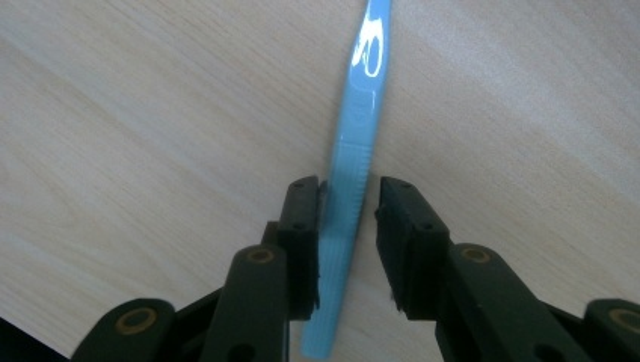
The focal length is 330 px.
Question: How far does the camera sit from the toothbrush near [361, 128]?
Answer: approximately 9.2 cm

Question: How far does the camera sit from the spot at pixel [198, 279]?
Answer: approximately 13.4 cm

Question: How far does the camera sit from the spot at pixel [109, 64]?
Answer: approximately 11.5 cm

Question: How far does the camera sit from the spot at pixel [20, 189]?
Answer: approximately 12.9 cm

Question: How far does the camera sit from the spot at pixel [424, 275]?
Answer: approximately 7.0 cm

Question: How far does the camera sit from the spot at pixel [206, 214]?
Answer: approximately 12.7 cm

